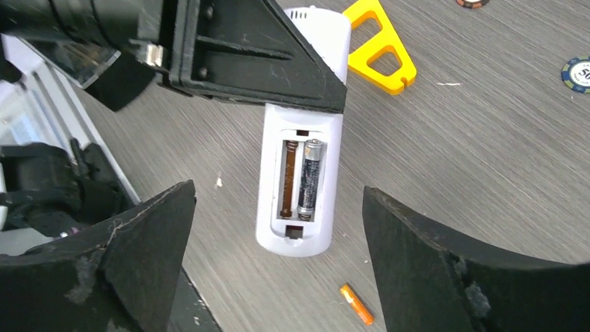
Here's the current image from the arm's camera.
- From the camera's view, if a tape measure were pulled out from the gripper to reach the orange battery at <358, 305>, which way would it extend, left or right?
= right
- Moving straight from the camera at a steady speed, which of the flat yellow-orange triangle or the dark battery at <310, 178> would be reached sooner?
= the dark battery
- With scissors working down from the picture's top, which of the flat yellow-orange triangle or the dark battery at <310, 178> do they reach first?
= the flat yellow-orange triangle
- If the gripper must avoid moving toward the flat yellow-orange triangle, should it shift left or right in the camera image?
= left
